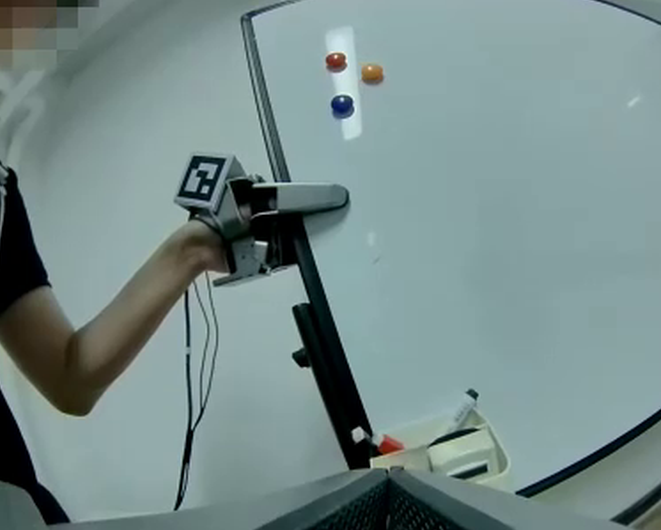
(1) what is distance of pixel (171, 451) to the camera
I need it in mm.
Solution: 682 mm
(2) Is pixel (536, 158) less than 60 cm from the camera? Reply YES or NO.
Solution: YES
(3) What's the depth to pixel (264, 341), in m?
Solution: 0.716 m
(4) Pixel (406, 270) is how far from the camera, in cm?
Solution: 29.3 cm
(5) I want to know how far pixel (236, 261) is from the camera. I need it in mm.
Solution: 311 mm
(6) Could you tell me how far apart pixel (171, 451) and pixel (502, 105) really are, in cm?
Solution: 115.4 cm
